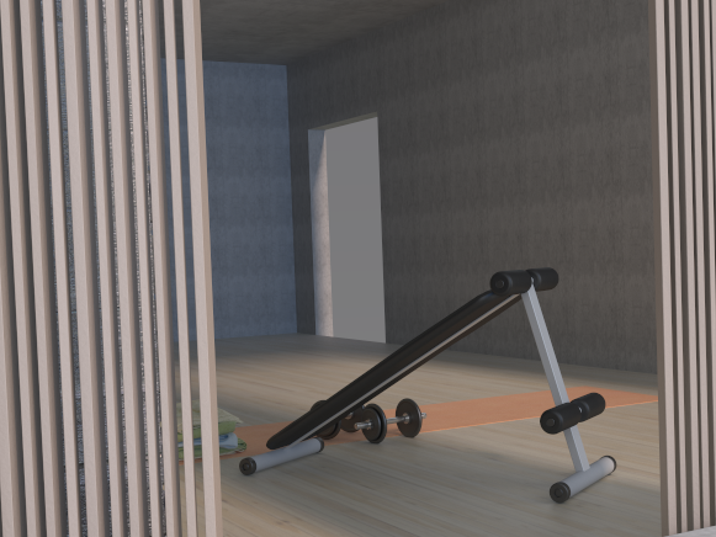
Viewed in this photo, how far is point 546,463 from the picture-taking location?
4.10 m

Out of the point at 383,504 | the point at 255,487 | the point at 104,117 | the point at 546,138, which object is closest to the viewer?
the point at 104,117

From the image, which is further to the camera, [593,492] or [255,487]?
[255,487]

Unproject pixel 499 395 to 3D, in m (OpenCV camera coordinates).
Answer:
(0.79, 0.71, 6.02)

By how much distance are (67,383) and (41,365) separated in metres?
0.04

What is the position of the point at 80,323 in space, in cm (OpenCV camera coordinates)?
(-40, 8, 158)

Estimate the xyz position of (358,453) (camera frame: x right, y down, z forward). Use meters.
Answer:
(0.00, 0.76, 4.47)

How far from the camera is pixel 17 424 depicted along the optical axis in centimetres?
157

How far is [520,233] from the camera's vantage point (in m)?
7.89

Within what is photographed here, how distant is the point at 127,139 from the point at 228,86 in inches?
378

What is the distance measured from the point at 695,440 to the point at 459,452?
91.0 inches

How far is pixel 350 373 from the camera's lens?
7.40m

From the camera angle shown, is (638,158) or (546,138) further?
(546,138)

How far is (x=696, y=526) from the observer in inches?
84.5

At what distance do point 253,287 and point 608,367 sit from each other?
4.91 m

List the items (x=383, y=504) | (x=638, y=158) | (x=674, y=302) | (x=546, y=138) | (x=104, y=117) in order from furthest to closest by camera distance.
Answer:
(x=546, y=138)
(x=638, y=158)
(x=383, y=504)
(x=674, y=302)
(x=104, y=117)

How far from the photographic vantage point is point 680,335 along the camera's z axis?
6.97ft

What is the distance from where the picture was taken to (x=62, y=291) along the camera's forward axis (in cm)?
157

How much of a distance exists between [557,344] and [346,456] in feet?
11.3

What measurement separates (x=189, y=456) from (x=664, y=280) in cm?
100

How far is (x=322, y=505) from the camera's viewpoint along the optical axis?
358cm

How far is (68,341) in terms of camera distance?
1568 millimetres

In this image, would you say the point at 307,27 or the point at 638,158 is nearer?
the point at 638,158
